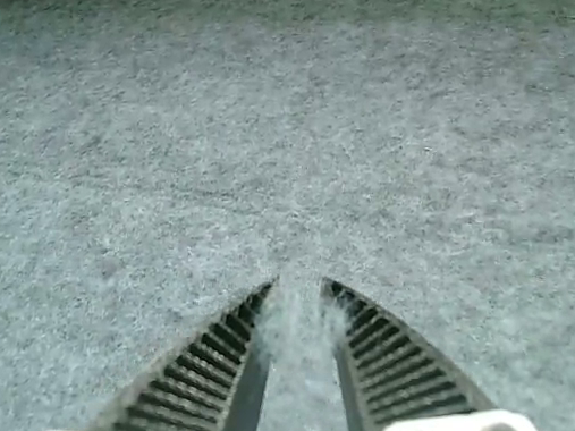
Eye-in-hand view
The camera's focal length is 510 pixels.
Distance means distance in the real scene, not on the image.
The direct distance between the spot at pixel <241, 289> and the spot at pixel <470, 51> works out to 174 mm.
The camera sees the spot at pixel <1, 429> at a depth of 199 mm.
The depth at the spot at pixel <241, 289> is 213 mm.
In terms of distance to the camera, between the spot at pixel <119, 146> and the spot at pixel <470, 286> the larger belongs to the spot at pixel <119, 146>.
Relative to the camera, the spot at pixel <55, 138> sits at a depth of 293 mm.
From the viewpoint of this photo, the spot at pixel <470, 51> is 267 mm away.
